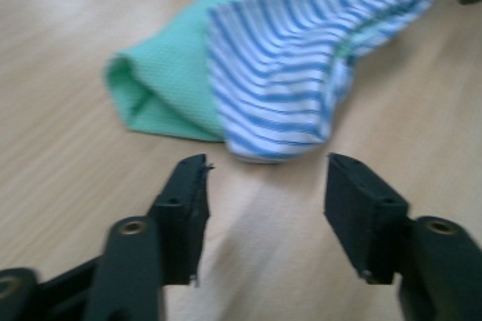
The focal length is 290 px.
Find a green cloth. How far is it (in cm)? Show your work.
Location: (157, 71)
Opposite edges: (109, 66), (207, 70)
Size in pixels = √((207 - 109)² + (70 - 66)²) = 98 px
Physical size ≈ 5.7 cm
Distance from the camera = focal length · physical size / size in pixels = 290 · 5.7 / 98 = 16.9 cm
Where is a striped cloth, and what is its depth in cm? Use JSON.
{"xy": [289, 44], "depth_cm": 19.3}
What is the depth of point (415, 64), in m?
0.186
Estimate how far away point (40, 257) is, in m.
0.141
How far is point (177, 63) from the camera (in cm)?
16.5
